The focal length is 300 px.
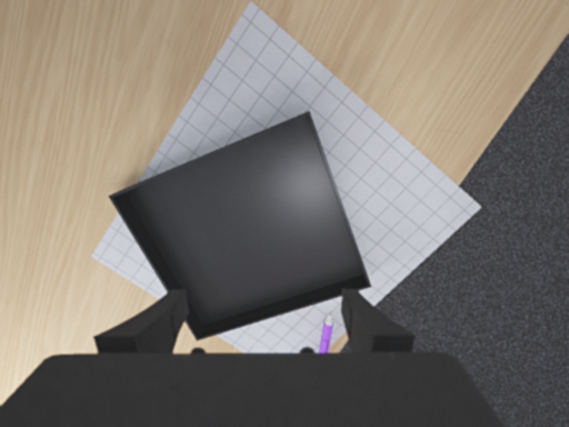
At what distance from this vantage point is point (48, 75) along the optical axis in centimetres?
32.8

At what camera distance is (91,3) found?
0.303m

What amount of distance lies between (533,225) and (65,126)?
1.436m

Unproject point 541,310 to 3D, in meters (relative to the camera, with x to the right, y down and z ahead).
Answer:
(1.081, 0.409, 1.243)

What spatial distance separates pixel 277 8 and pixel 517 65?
0.255 m

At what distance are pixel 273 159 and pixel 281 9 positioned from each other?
151 millimetres

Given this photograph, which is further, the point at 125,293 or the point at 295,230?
the point at 125,293

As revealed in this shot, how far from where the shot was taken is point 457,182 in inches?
13.79

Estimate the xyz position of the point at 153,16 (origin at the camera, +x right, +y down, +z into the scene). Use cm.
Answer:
(-13.5, -20.3, 30.5)

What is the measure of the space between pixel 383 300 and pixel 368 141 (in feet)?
3.523

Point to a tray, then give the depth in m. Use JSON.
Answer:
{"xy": [247, 229], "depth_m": 0.376}

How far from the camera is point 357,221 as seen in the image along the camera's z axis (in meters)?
0.371

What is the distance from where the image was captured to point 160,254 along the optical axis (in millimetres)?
390

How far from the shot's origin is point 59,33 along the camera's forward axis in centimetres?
31.4

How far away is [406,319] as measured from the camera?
4.209 ft

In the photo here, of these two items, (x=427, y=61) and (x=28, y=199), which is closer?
(x=427, y=61)

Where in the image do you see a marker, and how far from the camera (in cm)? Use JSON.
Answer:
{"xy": [326, 334], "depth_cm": 41.3}

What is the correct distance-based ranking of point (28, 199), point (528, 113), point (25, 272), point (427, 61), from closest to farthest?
point (427, 61) < point (28, 199) < point (25, 272) < point (528, 113)

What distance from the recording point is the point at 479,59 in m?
0.307
